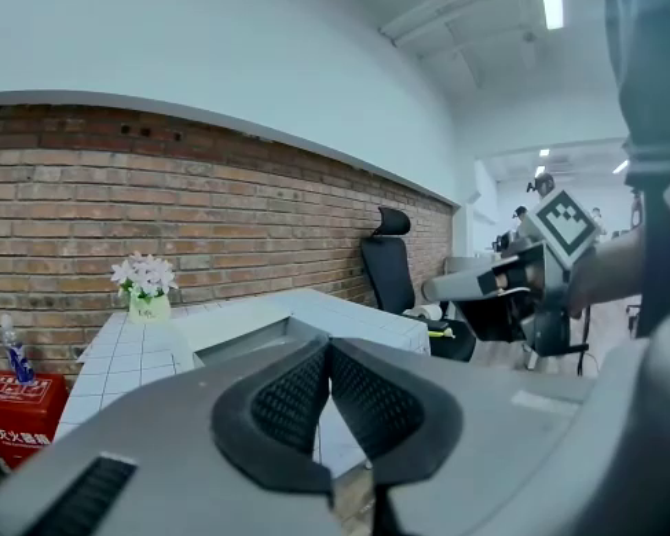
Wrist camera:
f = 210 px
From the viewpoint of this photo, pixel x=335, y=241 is 44.7in away.
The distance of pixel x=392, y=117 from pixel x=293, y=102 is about 34.5in.
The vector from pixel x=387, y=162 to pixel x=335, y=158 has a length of 15.7in.
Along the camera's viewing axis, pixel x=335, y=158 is 39.7in out.
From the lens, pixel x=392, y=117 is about 48.4in away.
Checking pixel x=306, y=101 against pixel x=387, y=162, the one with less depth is pixel x=306, y=101.
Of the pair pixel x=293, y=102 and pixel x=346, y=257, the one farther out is pixel x=346, y=257.
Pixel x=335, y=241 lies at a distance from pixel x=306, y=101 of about 28.6in.
